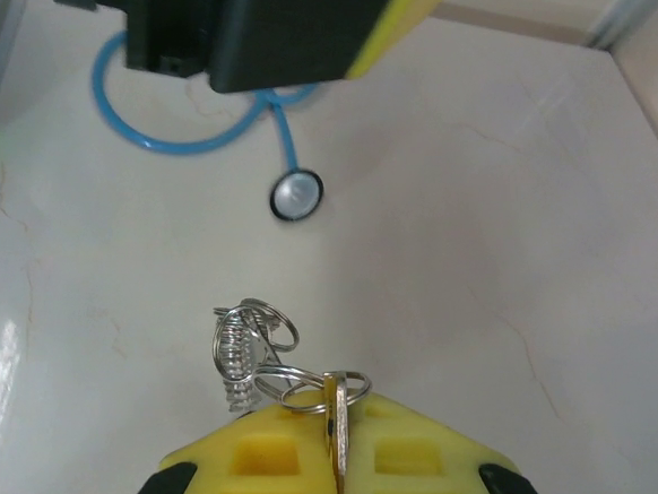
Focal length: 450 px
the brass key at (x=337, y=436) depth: 7 centimetres.
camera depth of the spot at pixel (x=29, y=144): 33 centimetres.
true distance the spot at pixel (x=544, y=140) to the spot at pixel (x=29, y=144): 49 centimetres.
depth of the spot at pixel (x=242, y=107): 40 centimetres.
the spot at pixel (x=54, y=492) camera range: 24 centimetres.
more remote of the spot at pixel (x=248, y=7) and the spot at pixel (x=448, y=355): The spot at pixel (x=448, y=355).
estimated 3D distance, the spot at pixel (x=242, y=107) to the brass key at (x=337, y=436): 37 centimetres.
